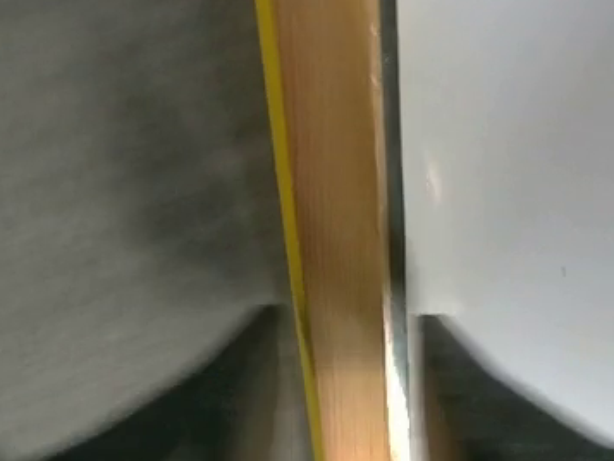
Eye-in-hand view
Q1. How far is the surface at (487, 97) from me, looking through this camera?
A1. ~5.7 inches

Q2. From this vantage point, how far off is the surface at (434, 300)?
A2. ~6.6 inches

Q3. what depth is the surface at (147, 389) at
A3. ~6.5 inches

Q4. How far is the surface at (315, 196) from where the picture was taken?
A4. ~5.5 inches

